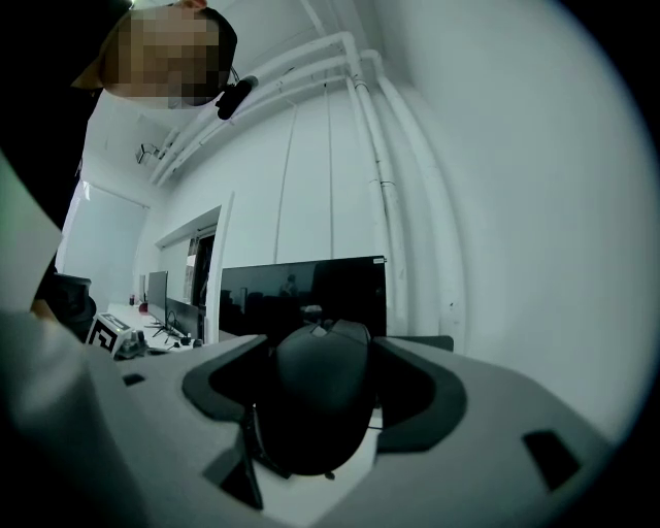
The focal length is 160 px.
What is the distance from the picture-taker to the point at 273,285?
46.2 cm

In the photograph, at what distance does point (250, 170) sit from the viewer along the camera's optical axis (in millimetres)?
1012

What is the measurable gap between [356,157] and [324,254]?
0.534 m

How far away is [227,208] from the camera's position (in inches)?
38.93

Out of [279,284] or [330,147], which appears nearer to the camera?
[279,284]

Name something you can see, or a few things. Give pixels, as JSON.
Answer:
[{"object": "mouse", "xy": [312, 403]}]

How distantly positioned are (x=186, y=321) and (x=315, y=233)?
1.067 metres

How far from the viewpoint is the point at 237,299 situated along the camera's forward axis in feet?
1.706

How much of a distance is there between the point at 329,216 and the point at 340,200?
0.091 metres

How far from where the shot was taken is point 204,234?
1.388m

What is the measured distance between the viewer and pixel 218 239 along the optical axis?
3.142 feet

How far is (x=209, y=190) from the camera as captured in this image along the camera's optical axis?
1217 millimetres

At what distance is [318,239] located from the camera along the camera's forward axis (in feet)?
2.285

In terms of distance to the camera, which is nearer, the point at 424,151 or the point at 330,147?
the point at 424,151

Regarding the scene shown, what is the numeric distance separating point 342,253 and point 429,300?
37.7 centimetres

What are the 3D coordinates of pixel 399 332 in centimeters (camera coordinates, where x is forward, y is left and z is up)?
(45.3, -24.4, -22.5)

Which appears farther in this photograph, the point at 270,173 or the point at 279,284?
the point at 270,173

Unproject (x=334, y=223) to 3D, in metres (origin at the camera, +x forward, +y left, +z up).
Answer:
(0.681, -0.045, 0.179)
